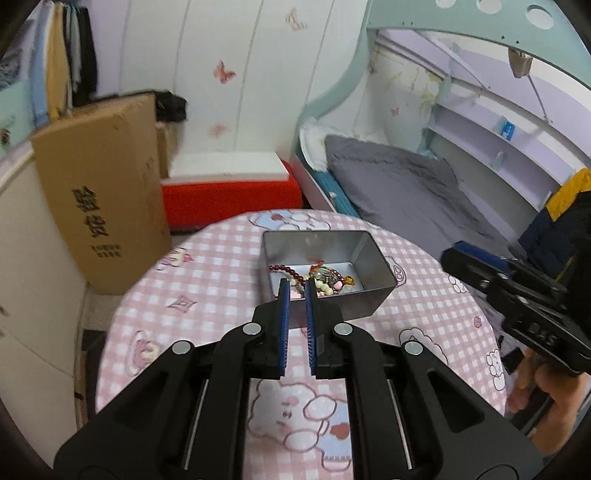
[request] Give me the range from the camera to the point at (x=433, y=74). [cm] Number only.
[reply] 124.8
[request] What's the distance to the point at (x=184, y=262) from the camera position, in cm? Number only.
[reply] 27.7
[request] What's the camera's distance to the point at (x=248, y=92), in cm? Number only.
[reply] 111.0
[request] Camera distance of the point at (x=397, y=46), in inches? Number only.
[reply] 41.6
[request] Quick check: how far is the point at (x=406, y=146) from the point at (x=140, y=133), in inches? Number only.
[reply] 71.8
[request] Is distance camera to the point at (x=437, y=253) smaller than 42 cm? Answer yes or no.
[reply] No.
